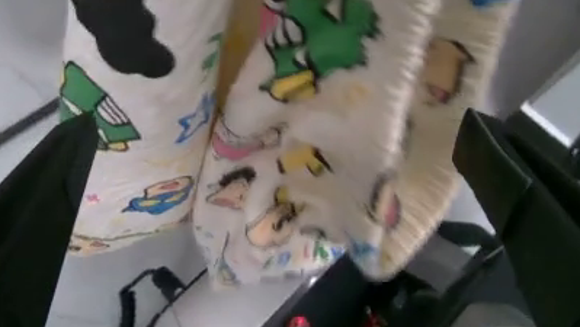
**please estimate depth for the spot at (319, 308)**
approx. 56.9 cm

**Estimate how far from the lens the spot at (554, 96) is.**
approx. 93.1 cm

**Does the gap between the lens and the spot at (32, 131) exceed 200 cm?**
no

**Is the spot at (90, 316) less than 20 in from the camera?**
no

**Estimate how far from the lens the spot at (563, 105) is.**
approx. 93.0 cm

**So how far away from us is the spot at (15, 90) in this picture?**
approx. 86.9 cm

